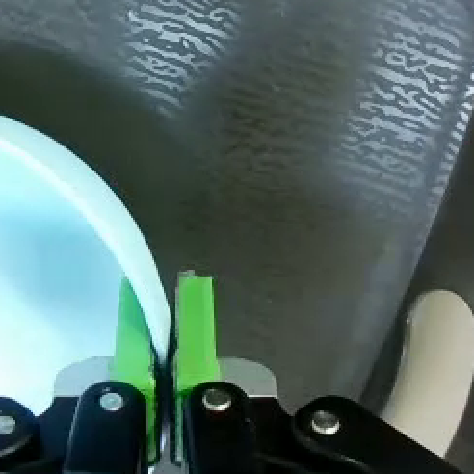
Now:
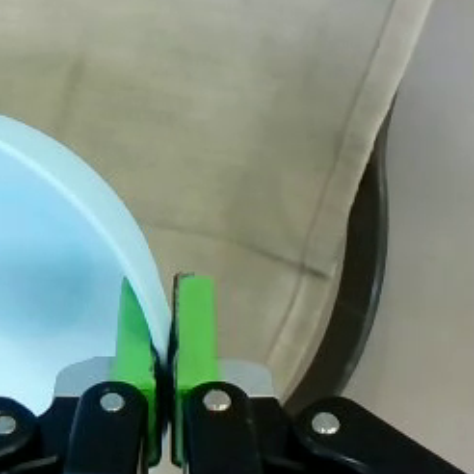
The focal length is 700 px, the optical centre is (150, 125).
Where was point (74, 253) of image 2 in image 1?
hidden
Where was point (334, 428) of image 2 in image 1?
on the gripper
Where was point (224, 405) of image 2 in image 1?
on the gripper
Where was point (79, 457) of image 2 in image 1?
on the gripper
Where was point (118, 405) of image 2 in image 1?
on the gripper
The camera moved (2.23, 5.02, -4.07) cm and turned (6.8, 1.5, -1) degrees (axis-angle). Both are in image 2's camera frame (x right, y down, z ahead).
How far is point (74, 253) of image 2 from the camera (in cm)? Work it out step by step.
Same point in image 1: hidden, so can't triangulate
Depth by eye ~ 15.9 cm
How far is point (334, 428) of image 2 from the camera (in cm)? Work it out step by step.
Same point in image 1: it moves with the camera, so can't triangulate
Depth by eye ~ 9.7 cm
